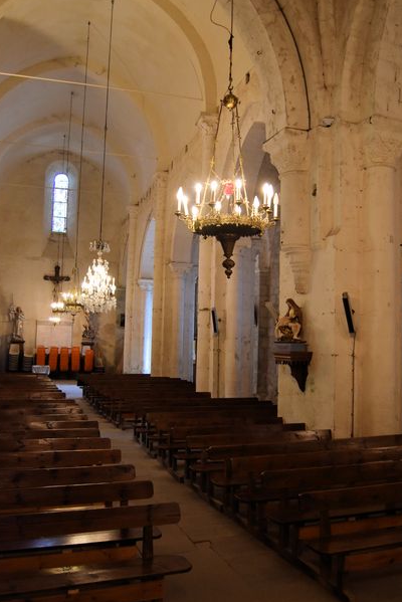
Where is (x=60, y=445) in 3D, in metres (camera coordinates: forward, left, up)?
(5.45, 1.34, -1.38)

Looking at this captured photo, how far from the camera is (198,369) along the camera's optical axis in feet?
43.5

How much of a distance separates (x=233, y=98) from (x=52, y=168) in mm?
21530

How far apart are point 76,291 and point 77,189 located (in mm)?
10285

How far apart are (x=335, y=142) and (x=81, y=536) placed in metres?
6.23

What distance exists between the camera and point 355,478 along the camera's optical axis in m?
4.69

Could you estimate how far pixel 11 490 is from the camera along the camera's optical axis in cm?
365

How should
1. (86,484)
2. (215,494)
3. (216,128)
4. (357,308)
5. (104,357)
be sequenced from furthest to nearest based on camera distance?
1. (104,357)
2. (216,128)
3. (357,308)
4. (215,494)
5. (86,484)

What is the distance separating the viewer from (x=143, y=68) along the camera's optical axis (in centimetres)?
1598

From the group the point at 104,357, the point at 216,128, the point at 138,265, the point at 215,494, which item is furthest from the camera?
the point at 104,357

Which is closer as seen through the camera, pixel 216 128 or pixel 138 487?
pixel 138 487

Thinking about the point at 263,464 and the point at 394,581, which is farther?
the point at 263,464

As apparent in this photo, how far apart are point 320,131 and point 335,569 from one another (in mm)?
6007

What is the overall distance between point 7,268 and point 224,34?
57.5 ft

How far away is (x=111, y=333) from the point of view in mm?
26775

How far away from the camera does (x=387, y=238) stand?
750 cm

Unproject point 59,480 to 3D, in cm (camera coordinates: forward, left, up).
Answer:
(431, 106, -135)

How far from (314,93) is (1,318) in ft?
68.4

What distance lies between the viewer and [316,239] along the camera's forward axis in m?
7.98

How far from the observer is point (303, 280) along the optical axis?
815 centimetres

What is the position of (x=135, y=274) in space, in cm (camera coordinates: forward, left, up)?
(2231, 260, 104)

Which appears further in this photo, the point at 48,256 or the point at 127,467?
the point at 48,256

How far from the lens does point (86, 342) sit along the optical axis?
26008 mm
